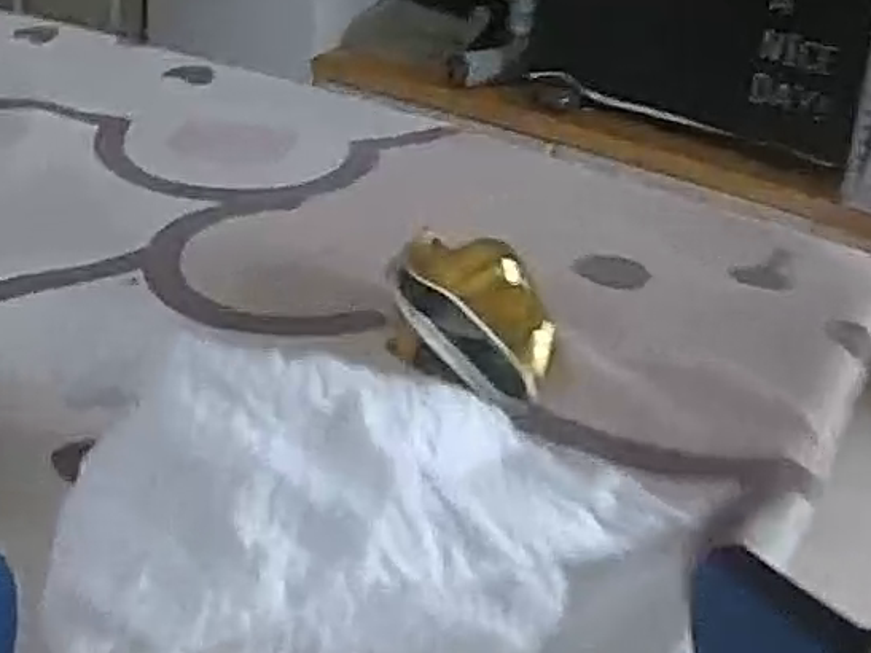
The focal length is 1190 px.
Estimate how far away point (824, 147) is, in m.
1.882
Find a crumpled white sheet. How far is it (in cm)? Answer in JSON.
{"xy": [341, 518], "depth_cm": 21.5}
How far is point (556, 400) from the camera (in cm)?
31.8
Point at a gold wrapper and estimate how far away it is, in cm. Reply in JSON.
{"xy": [473, 311], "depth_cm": 32.4}
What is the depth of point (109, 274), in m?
0.364
